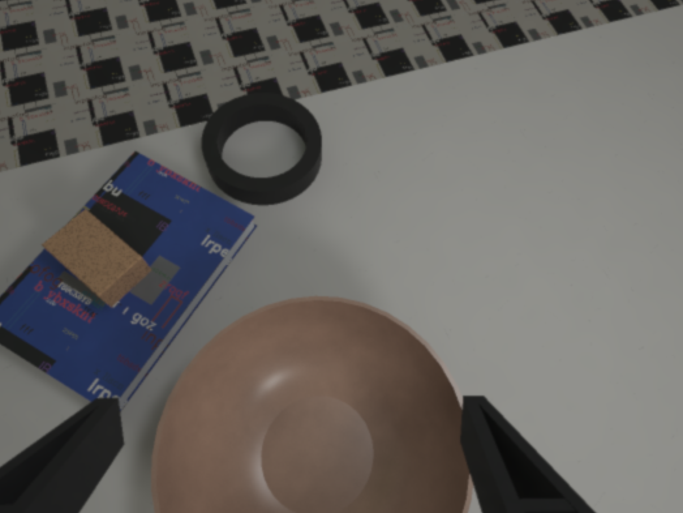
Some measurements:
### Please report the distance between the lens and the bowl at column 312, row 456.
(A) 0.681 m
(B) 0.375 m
(B)

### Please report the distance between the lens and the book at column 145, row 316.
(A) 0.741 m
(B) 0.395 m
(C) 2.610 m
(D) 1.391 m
(B)

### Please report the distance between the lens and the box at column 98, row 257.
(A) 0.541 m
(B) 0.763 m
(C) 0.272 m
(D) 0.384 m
(D)

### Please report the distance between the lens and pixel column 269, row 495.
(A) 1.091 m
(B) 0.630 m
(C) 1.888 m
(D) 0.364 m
(D)

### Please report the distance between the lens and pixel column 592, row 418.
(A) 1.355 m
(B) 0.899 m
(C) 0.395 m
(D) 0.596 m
(C)

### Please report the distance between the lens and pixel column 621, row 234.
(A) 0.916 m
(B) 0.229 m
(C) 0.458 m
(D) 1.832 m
(C)

